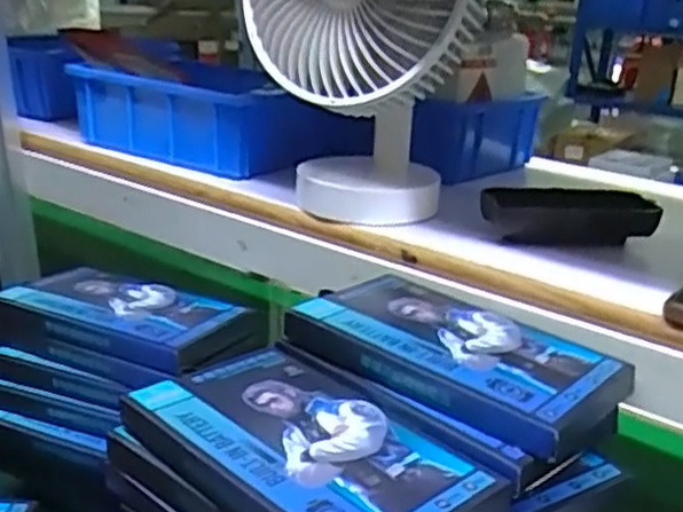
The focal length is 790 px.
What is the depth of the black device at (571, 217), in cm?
51.6
